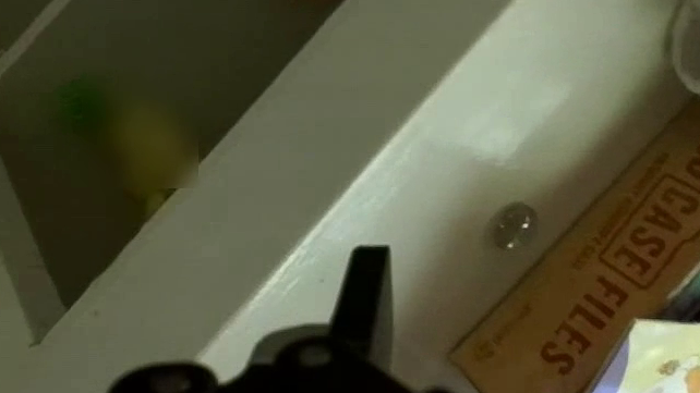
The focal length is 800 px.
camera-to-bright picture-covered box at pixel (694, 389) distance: 32 cm
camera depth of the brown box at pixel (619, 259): 32 cm
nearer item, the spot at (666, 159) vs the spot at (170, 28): The spot at (666, 159)
